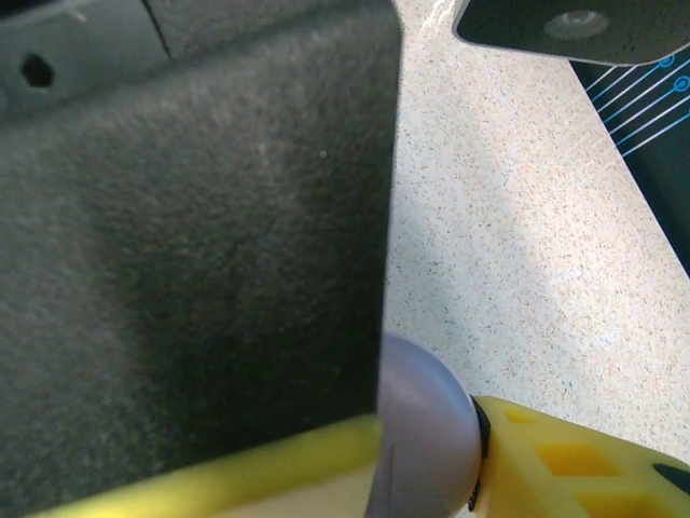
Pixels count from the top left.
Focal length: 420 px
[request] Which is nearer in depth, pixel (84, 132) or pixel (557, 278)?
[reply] Pixel (84, 132)
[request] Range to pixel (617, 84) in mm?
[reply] Approx. 569 mm
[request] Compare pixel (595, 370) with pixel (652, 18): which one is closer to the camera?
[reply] Pixel (652, 18)
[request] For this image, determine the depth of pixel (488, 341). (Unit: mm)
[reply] Approx. 381 mm
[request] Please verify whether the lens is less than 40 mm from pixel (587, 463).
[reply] Nope
